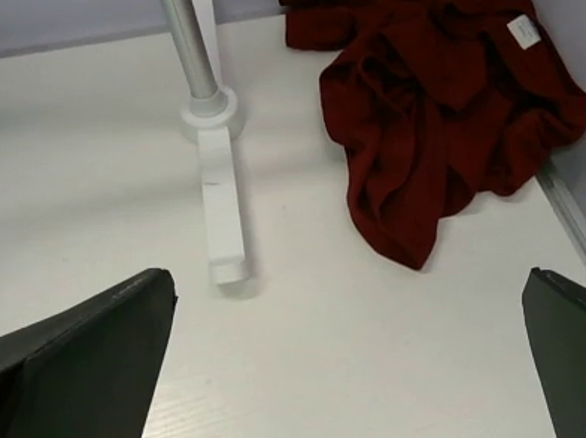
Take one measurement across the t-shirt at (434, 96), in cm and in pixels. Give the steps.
Real size ≈ 23.4 cm
Edges: (328, 136), (556, 52)
Apparent size = sqrt((556 - 328)^2 + (136 - 52)^2) = 243 px
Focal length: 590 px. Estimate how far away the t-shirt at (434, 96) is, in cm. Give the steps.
Distance from the camera = focal length * real size / apparent size = 590 * 23.4 / 243 = 56.8 cm
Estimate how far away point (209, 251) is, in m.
0.463
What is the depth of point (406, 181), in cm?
48.9
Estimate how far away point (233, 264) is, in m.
0.456
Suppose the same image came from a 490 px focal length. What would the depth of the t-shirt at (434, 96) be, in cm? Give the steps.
Distance from the camera = focal length * real size / apparent size = 490 * 23.4 / 243 = 47.2 cm
